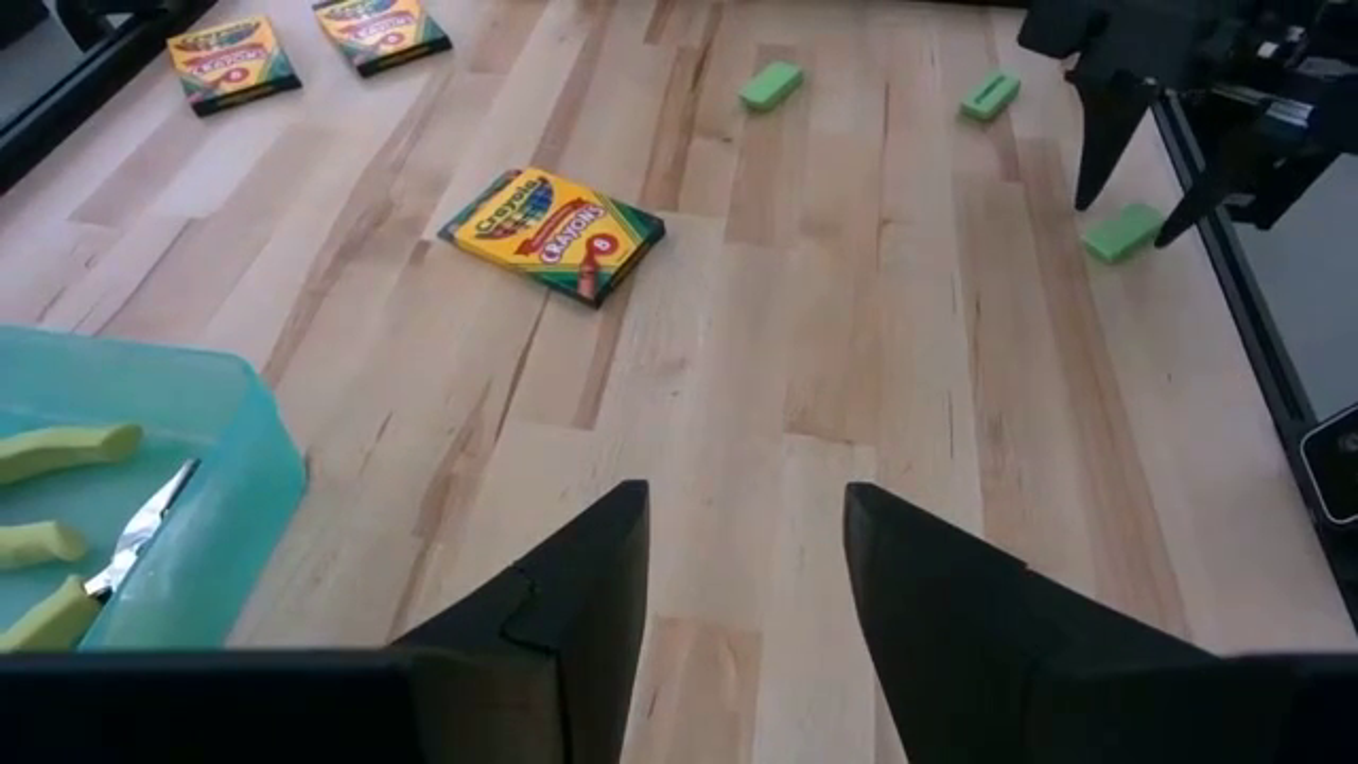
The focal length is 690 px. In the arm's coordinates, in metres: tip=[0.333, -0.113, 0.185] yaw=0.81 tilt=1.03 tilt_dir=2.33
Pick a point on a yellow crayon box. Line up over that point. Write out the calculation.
Yellow crayon box: pixel (544, 226)
Spot straight below the gripper: (680, 746)
Error right in the image ≈ -0.078 m
Error up in the image ≈ 0.260 m
Image right, in the arm's axes = (cos(yaw), sin(yaw)) = (cos(0.81), sin(0.81)) = (0.689, 0.724)
Image up, in the arm's axes = (-sin(yaw), cos(yaw)) = (-0.724, 0.689)
Move = error right * image right + error up * image up = -0.078 * (0.689, 0.724) + 0.260 * (-0.724, 0.689) = (-0.242, 0.123) m
Goal = tip + move = (0.333, -0.113) + (-0.242, 0.123) = (0.091, 0.010) m
Length of the move = sqrt((-0.242)^2 + 0.123^2) = 0.271 m
Already lined up (within 0.02 m)? 0.271 >= 0.02, so no
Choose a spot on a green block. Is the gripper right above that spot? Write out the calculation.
Green block: pixel (775, 81)
Spot straight below the gripper: (680, 746)
Error right in the image ≈ 0.063 m
Error up in the image ≈ 0.405 m
Image right, in the arm's axes = (cos(yaw), sin(yaw)) = (cos(0.81), sin(0.81)) = (0.689, 0.724)
Image up, in the arm's axes = (-sin(yaw), cos(yaw)) = (-0.724, 0.689)
Move = error right * image right + error up * image up = 0.063 * (0.689, 0.724) + 0.405 * (-0.724, 0.689) = (-0.250, 0.325) m
Goal = tip + move = (0.333, -0.113) + (-0.250, 0.325) = (0.083, 0.212) m
Length of the move = sqrt((-0.250)^2 + 0.325^2) = 0.410 m
Lined up (within 0.02 m)? 0.410 >= 0.02, so no
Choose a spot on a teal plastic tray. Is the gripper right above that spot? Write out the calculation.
Teal plastic tray: pixel (77, 380)
Spot straight below the gripper: (680, 746)
Error right in the image ≈ -0.263 m
Error up in the image ≈ 0.135 m
Image right, in the arm's axes = (cos(yaw), sin(yaw)) = (cos(0.81), sin(0.81)) = (0.689, 0.724)
Image up, in the arm's axes = (-sin(yaw), cos(yaw)) = (-0.724, 0.689)
Move = error right * image right + error up * image up = -0.263 * (0.689, 0.724) + 0.135 * (-0.724, 0.689) = (-0.279, -0.097) m
Goal = tip + move = (0.333, -0.113) + (-0.279, -0.097) = (0.054, -0.210) m
Length of the move = sqrt((-0.279)^2 + (-0.097)^2) = 0.295 m
Lined up (within 0.02 m)? 0.295 >= 0.02, so no
